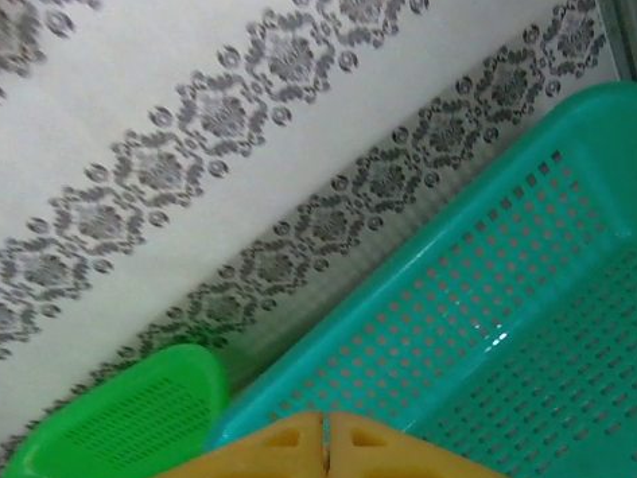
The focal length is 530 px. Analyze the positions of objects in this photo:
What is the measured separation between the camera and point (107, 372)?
470 mm

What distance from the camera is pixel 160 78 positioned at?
1.101ft

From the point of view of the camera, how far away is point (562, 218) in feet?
1.132

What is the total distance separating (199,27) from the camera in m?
0.323

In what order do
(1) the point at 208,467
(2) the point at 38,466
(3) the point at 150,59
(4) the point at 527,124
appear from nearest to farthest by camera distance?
(1) the point at 208,467 < (3) the point at 150,59 < (4) the point at 527,124 < (2) the point at 38,466

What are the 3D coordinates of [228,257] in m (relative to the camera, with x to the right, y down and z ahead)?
(-0.074, 0.015, 0.434)

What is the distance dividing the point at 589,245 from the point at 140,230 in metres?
0.320

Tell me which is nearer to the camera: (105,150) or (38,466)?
(105,150)

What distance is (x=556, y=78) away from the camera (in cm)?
41.8

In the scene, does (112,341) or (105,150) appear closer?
(105,150)

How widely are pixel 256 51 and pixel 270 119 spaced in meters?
0.048

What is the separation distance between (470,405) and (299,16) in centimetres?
28.0

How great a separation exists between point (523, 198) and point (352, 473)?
0.963 ft

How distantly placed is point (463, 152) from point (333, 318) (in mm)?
194

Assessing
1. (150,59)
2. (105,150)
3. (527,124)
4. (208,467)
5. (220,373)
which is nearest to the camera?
(208,467)

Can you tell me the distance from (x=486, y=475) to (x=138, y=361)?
45.1 cm

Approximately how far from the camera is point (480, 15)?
14.51 inches

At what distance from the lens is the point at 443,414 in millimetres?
365

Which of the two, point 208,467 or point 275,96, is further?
point 275,96

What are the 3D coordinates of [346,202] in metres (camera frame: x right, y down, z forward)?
(0.023, -0.030, 0.435)

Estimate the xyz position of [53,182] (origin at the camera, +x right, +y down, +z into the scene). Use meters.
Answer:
(-0.178, -0.038, 0.355)

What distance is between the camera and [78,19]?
0.303 meters

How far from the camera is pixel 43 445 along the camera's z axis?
1.528 feet
